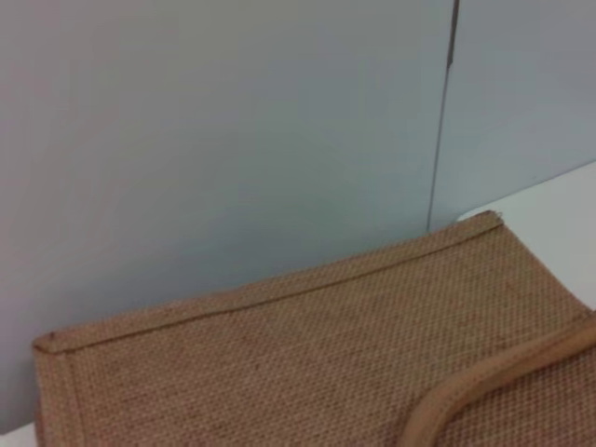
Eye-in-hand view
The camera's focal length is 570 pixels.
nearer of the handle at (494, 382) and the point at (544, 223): the handle at (494, 382)
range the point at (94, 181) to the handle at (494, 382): 19.6 centimeters
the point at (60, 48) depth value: 22.7 centimeters
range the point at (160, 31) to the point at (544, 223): 30.6 centimeters
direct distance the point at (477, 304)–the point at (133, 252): 17.5 centimeters
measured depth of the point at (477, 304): 29.1 centimeters
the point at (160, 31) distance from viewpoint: 24.4 centimeters
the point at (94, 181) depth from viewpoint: 25.5 centimeters
